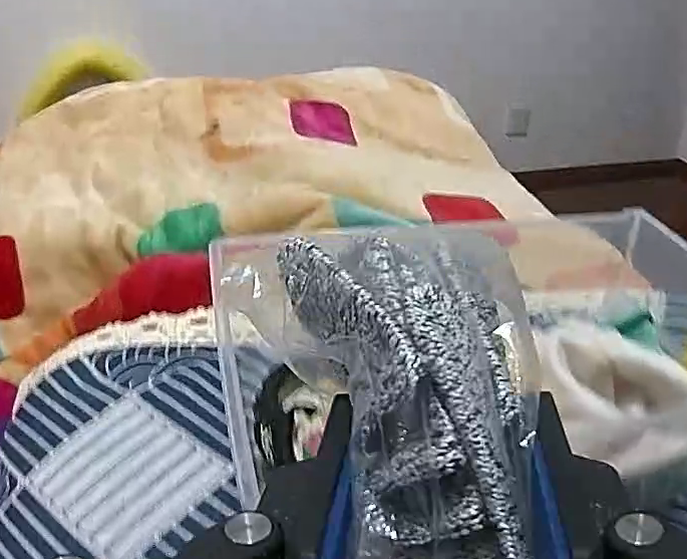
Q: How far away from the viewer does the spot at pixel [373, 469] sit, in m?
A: Estimated at 0.106 m.
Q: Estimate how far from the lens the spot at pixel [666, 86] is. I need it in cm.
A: The camera is 200.7 cm from the spot at pixel [666, 86].
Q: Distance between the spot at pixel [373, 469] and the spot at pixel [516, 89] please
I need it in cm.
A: I'd say 190.3 cm.
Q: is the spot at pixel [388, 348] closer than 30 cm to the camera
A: yes
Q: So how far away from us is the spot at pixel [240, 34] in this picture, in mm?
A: The camera is 1467 mm from the spot at pixel [240, 34].
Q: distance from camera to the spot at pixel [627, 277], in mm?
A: It's about 364 mm away.
